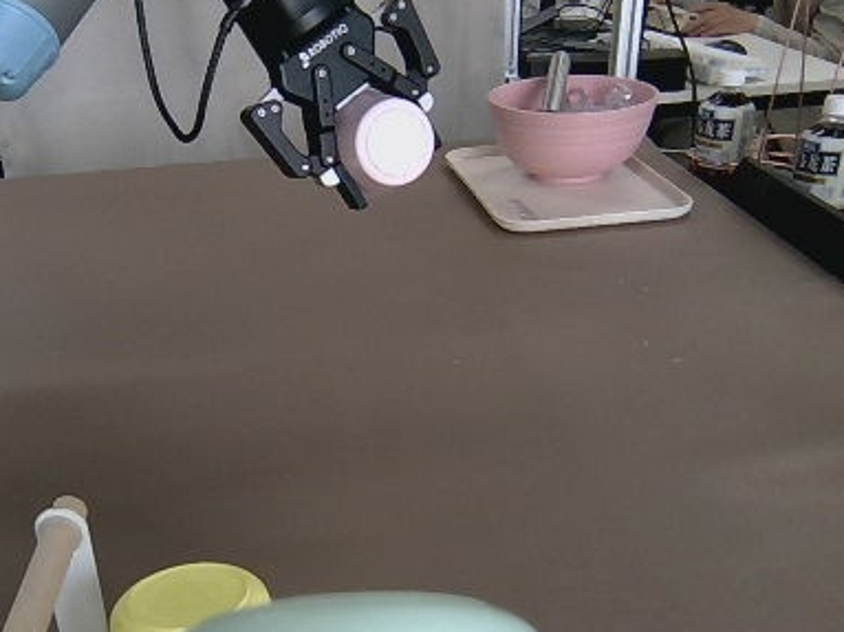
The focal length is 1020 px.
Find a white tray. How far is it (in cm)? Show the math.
Location: (626, 194)
Edges: (468, 186), (689, 203)
Size in the image = √((689 − 468)² + (203 − 186)²) = 222 px
Real size ≈ 25.2 cm
Distance = focal length × real size / size in the image = 1020 × 25.2 / 222 = 115.8 cm
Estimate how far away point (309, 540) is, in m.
0.653
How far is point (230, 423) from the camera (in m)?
0.789
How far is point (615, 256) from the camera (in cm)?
103.1
